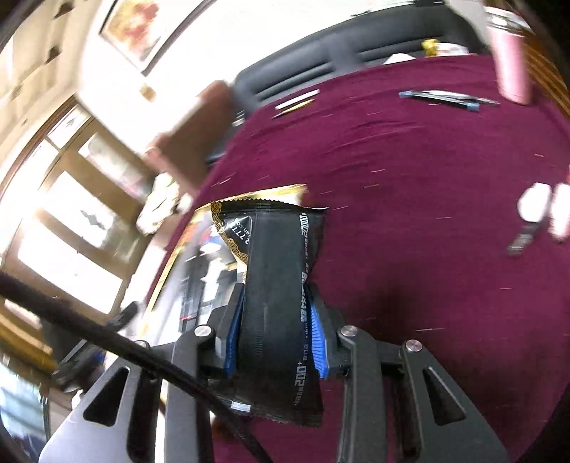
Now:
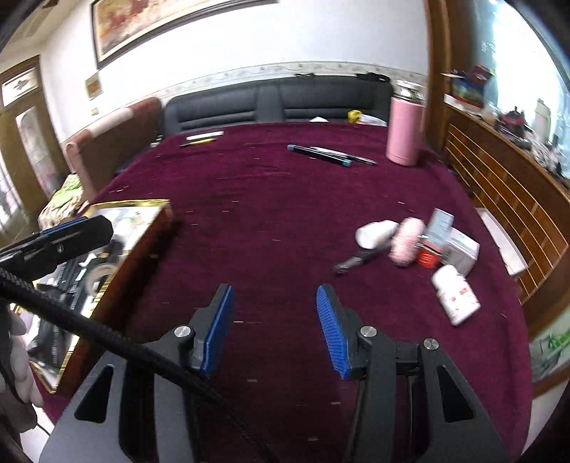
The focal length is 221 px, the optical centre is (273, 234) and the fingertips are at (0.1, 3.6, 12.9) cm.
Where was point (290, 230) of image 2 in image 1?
[450, 202]
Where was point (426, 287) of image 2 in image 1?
out of view
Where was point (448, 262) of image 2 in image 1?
out of view
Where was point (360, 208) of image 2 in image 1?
[508, 166]
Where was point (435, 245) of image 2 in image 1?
out of view
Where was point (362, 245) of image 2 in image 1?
[525, 218]
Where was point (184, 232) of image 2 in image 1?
[334, 219]
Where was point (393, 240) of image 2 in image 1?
[550, 211]
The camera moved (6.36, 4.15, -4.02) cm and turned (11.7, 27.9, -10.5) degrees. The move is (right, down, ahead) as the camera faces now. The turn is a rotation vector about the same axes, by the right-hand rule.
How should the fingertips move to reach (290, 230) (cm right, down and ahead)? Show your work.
Match in image 1: (450, 202)
Lens distortion: significant, but it mostly cancels in the depth
Corrected for the turn = (450, 202) rotated by (-11.7, -27.9, 10.5) degrees = (314, 267)
Parallax in y = 267 - 230 = 37 px
Pixels from centre = 267 - 234 = 33 px
Depth = (focal length * move down - pixels from centre * move ahead) / parallax = (221 * 4.15 - 33 * (-4.02)) / 37 = (917.15 - (-132.66)) / 37 = 1049.81 / 37 = 28.4 cm
Right of the camera = (x - centre x) * depth / focal length = (290 - 273) * 28.4 / 221 = 2.2 cm
Down from the camera = (y - centre y) * depth / focal length = (230 - 234) * 28.4 / 221 = -0.5 cm
Offset = (right, down, depth) - fingertips = (2.2, -0.5, 28.4) - (0.1, 3.6, 12.9) = (2.1, -4.1, 15.5) cm
Between the fingers? no
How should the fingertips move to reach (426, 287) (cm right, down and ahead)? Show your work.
Match in image 1: out of view, so can't triangulate
Depth ~ 19.6 cm
Right of the camera ~ 16.8 cm
Down from the camera ~ 5.9 cm
Offset = (right, down, depth) - fingertips = (16.8, 5.9, 19.6) - (0.1, 3.6, 12.9) = (16.7, 2.3, 6.7) cm
Between the fingers? no
